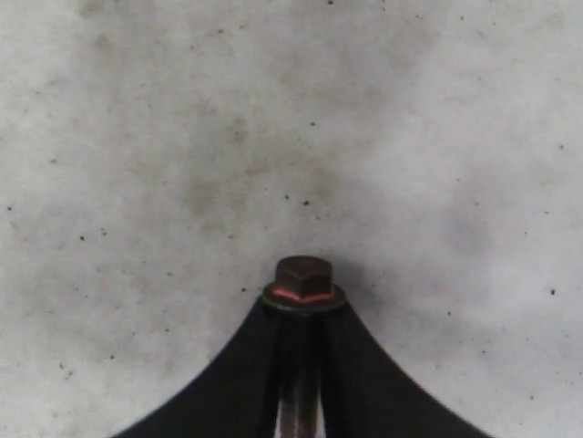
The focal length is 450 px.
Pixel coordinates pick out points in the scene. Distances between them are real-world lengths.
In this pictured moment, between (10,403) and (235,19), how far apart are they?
0.399 ft

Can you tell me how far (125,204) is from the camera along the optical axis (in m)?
0.120

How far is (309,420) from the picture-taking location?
10.4 cm

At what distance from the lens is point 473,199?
0.117m

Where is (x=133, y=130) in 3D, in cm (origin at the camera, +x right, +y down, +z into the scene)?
(-4.1, -1.8, 11.7)

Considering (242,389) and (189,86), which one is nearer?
(242,389)

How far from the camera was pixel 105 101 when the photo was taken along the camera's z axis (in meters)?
0.117

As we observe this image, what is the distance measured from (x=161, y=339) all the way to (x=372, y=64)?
9.2 cm

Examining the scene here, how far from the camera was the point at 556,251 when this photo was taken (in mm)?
118

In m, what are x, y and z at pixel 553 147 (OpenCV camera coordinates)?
(0.066, -0.013, 0.115)

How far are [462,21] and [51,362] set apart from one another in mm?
141

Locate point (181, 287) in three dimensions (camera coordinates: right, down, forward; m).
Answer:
(-0.030, 0.024, 0.122)

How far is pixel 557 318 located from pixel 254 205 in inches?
3.37

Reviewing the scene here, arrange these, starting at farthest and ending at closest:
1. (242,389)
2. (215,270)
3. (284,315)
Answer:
(215,270) > (284,315) > (242,389)

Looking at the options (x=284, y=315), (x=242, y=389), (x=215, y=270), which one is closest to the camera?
(x=242, y=389)

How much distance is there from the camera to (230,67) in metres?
0.115

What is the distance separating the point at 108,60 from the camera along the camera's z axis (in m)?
0.116

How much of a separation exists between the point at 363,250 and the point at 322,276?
2.1cm

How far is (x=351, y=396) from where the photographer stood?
7.2cm

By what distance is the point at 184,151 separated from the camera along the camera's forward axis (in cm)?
11.8

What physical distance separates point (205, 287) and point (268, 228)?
2.4cm

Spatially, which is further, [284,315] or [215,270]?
[215,270]

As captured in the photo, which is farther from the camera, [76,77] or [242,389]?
[76,77]
